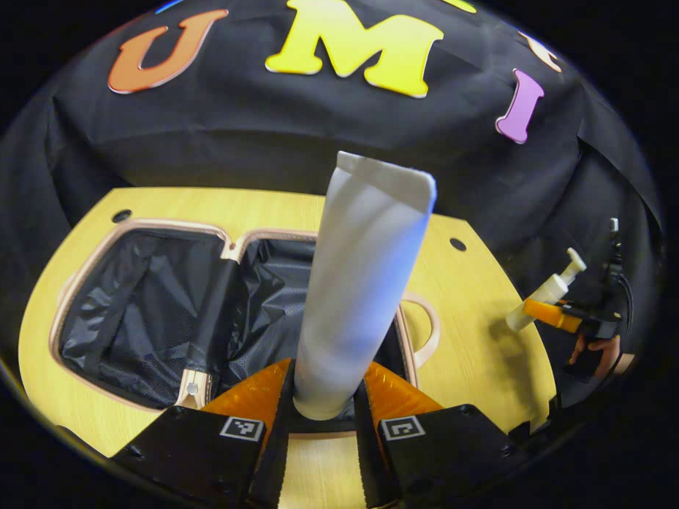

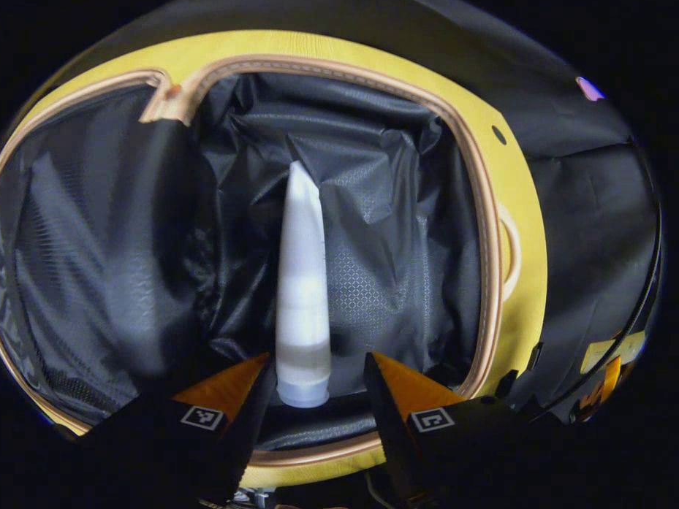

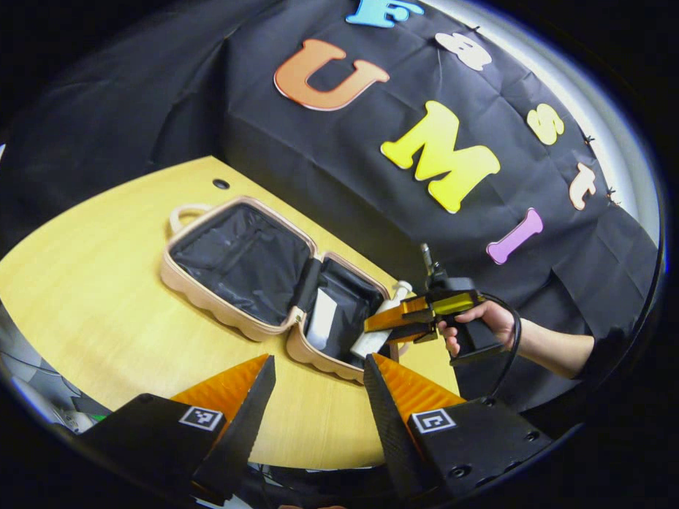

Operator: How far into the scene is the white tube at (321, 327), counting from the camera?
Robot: about 16.0 inches
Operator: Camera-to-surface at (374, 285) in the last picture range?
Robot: about 23.0 inches
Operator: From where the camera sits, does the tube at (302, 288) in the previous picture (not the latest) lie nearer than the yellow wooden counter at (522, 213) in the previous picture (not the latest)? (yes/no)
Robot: yes
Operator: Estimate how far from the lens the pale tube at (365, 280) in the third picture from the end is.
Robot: about 2.6 inches
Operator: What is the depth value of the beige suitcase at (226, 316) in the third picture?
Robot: about 11.0 inches
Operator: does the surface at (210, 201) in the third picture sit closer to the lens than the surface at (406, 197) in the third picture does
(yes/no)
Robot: yes
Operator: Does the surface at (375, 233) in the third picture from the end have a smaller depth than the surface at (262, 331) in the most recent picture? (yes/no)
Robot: yes
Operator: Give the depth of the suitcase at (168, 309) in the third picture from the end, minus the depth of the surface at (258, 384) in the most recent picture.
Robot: 4.3 inches
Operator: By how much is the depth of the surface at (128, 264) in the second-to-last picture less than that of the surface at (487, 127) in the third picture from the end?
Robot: 13.5 inches
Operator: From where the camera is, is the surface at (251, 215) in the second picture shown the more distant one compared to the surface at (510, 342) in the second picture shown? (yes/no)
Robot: no
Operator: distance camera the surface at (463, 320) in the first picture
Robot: about 14.1 inches
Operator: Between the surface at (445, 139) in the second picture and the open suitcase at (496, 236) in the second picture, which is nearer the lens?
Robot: the open suitcase at (496, 236) in the second picture
